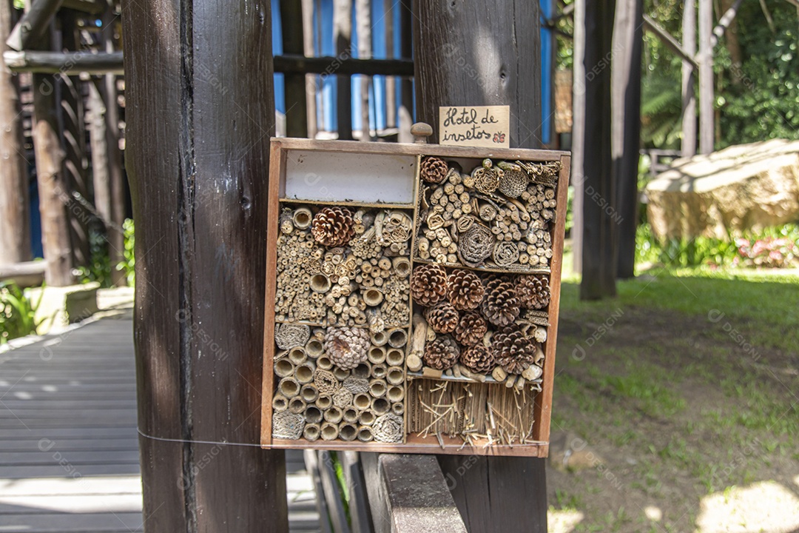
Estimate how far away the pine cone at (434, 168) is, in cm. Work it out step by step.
Edges: (420, 170), (448, 170)
Real size: about 7.7 cm
Size in the image = 448 - 420 = 28 px
Focal length: about 660 px
Distance from the camera = focal length * real size / size in the image = 660 * 7.7 / 28 = 181.5 cm
